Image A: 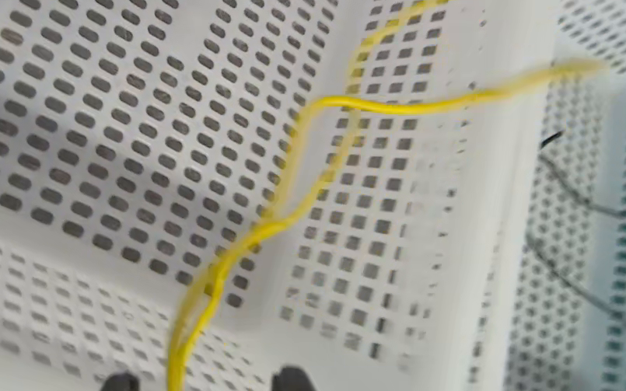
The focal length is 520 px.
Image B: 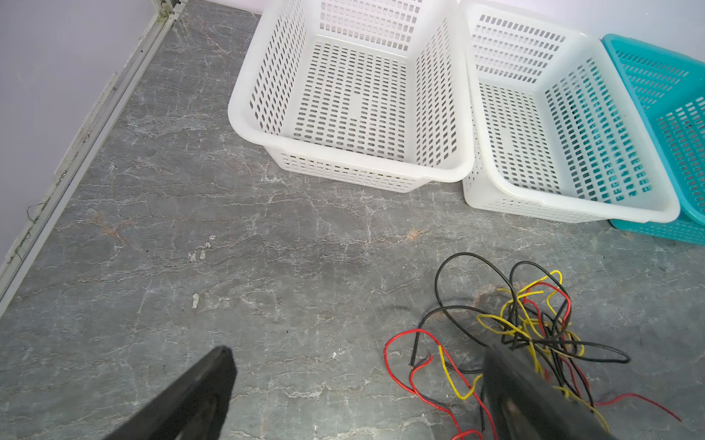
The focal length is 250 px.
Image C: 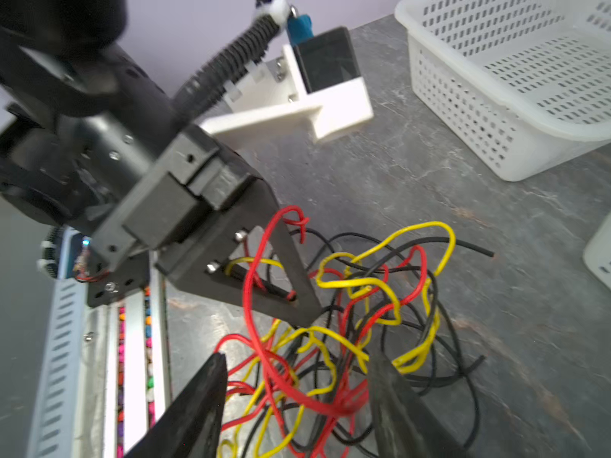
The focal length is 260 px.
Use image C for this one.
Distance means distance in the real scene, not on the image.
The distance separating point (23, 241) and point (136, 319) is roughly 23.4 centimetres.
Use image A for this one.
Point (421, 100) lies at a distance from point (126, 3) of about 16.0 centimetres.
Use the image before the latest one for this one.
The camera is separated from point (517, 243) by 37.7 centimetres.
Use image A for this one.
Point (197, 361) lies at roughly 22.5 centimetres from the camera.
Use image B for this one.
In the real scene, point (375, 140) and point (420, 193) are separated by 10.3 centimetres, point to point.
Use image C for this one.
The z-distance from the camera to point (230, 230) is 12.7 centimetres.
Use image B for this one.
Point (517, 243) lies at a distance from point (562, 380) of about 16.3 centimetres.
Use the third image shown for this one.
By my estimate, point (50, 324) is 28.7 centimetres from the camera.
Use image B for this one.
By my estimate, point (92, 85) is 36.7 centimetres from the camera.
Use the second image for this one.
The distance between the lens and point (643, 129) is 35.6 centimetres.
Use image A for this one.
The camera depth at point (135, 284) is 25.4 centimetres.
